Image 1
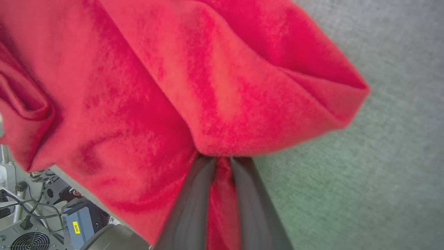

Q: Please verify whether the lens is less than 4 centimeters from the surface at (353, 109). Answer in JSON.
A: {"value": false}
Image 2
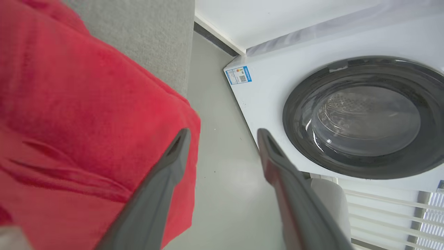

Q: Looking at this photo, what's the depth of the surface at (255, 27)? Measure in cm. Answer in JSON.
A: {"value_cm": 58.9}
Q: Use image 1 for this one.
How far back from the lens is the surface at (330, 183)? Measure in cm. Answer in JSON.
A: {"value_cm": 8.4}
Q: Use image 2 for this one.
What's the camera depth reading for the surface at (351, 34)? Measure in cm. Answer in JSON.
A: {"value_cm": 38.6}
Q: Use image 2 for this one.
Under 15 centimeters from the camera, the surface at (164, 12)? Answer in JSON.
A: {"value": false}
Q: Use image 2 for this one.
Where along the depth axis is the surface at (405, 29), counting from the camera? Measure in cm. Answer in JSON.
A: {"value_cm": 32.6}
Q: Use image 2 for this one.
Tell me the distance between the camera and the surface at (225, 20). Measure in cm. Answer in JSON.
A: {"value_cm": 57.2}
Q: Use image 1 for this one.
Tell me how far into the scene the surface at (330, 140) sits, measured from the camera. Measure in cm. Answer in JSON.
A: {"value_cm": 7.9}
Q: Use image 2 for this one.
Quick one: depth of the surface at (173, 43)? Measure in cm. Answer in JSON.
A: {"value_cm": 20.6}
